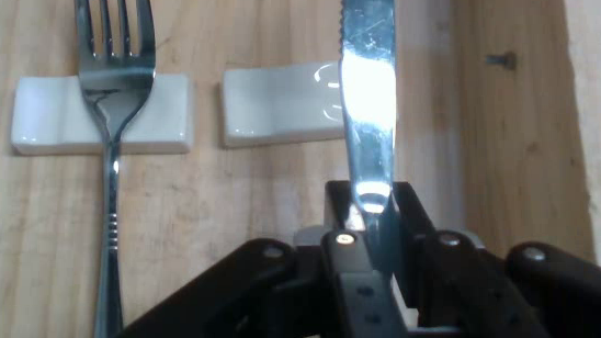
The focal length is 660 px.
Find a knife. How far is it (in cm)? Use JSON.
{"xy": [367, 38], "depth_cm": 17.8}
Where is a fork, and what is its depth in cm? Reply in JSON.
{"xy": [116, 80], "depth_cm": 27.8}
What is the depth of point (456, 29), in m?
0.31
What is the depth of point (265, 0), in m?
0.32
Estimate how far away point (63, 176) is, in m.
0.29
